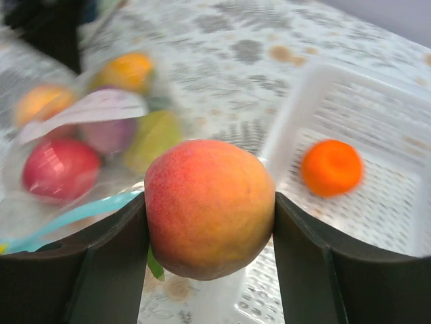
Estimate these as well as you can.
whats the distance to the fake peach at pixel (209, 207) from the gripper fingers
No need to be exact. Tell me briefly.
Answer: approx 4 cm
